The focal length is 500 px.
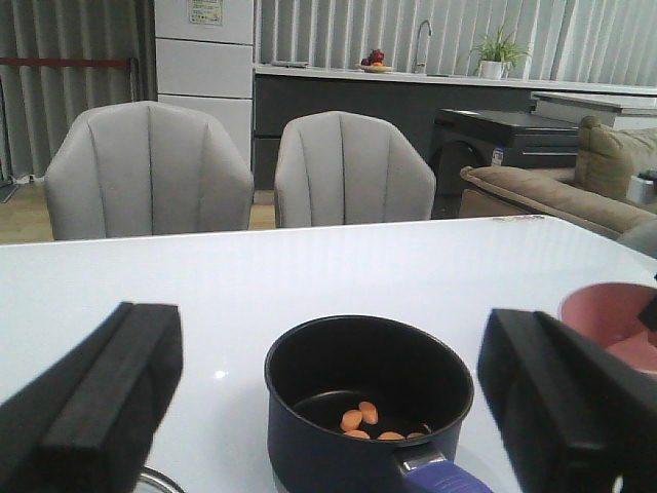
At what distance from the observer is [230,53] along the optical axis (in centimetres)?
297.0

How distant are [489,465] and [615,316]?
204 mm

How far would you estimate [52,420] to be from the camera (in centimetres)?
7.5

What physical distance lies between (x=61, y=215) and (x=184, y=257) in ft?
1.55

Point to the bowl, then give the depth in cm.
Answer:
[606,323], 52.4 cm

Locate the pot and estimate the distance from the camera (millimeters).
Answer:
(370, 394), 531 millimeters

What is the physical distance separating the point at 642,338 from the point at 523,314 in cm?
49.8

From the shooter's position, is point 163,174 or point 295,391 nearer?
point 295,391

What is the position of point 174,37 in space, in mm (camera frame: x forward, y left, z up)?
(2862, 869, 1054)

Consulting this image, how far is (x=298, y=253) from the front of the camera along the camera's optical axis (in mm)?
885

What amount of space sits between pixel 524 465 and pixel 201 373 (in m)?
0.50

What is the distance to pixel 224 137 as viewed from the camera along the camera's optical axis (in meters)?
1.33

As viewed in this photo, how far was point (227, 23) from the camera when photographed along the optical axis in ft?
9.56

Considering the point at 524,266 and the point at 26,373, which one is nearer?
the point at 26,373

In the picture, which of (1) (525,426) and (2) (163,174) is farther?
(2) (163,174)

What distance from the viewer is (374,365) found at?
1.708ft

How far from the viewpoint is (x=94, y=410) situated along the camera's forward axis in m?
0.08

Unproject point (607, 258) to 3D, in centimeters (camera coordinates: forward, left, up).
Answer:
(99.9, -54.4, -6.4)

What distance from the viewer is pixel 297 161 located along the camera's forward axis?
4.459 feet
